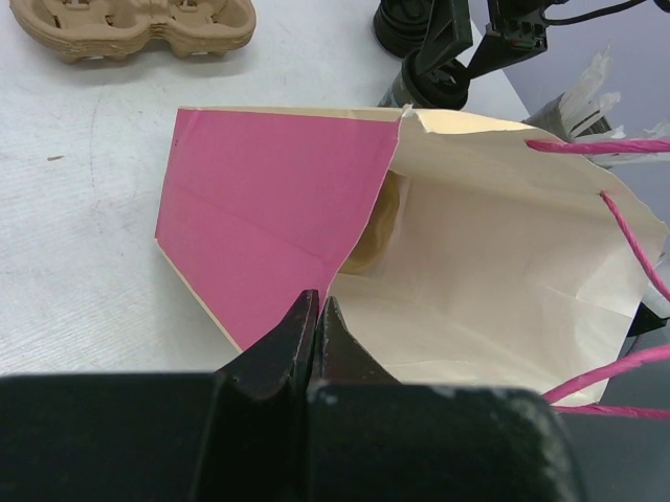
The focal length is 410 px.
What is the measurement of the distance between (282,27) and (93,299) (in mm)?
399

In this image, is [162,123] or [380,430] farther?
[162,123]

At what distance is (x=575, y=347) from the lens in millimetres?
267

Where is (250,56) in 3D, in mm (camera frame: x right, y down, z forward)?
(-98, -237, 487)

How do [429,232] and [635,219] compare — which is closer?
[635,219]

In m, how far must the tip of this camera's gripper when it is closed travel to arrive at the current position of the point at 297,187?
0.045

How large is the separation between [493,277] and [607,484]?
412mm

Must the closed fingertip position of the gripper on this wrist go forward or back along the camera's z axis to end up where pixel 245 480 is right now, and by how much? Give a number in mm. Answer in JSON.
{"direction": "back", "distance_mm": 101}

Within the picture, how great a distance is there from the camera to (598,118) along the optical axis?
43.0 cm

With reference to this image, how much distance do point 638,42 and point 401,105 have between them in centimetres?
43.1

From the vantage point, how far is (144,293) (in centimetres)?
35.8

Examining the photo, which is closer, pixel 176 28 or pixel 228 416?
pixel 228 416

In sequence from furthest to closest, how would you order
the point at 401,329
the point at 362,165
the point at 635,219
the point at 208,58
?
the point at 208,58 → the point at 401,329 → the point at 635,219 → the point at 362,165

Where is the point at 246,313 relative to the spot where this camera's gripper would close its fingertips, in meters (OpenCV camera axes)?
(-0.033, 0.008, 0.031)

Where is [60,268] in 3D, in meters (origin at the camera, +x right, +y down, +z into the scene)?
(-0.224, 0.010, 0.334)

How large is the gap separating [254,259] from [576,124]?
16.79 inches

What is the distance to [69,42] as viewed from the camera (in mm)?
338

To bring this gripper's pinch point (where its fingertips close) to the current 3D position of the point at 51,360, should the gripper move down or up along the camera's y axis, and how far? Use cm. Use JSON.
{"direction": "down", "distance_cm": 6.4}

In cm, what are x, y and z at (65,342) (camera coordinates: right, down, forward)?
(-21.1, 6.8, 32.1)

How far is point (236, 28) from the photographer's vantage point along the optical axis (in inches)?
16.37

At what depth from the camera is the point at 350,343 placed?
3.79 inches

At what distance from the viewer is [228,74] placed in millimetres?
465

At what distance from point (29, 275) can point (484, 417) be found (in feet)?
1.267

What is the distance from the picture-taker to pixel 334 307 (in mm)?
126

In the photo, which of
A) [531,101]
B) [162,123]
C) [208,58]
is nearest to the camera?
[162,123]

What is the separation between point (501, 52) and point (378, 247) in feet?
0.755

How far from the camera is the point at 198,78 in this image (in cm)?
44.5
